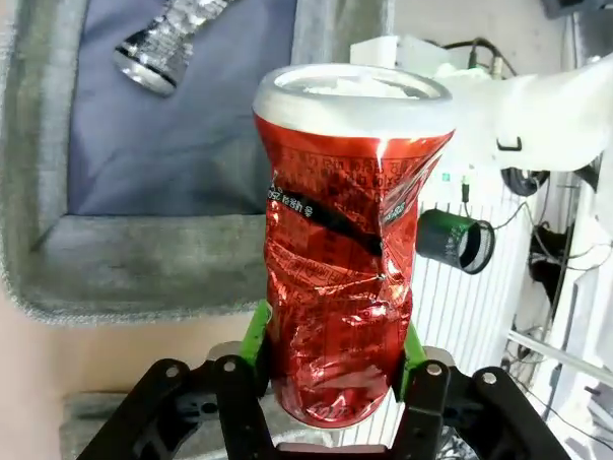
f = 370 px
**Which is farther from the spot the photo was taken from, the crumpled red can seen at (x=342, y=246) or point (x=223, y=101)?**
point (x=223, y=101)

**Camera-to-point (x=21, y=82) range? (Unit: centimeters) Leave out the unit.**
14.4

**Compared with point (x=42, y=380), is point (x=389, y=233) closer to the camera? Yes or no?**
Yes

**What's the z-distance of point (x=540, y=260) from the camera? (Unit: centimeters) Leave out the unit.**
128.8

**Out of point (x=437, y=69) and point (x=243, y=156), which is closer in?**
point (x=243, y=156)

**Distance between point (x=540, y=260) and the crumpled red can seen at (x=342, y=246) please
(Unit: centimeters) Leave out the unit.**
152.1

